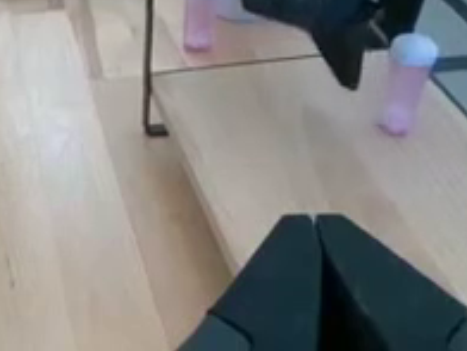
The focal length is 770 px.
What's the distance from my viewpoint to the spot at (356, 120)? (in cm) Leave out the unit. 50.6
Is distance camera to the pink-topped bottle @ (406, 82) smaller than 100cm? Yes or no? Yes.
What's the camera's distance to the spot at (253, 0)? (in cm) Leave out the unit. 40.1
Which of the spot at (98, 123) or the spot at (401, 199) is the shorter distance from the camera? spot at (401, 199)
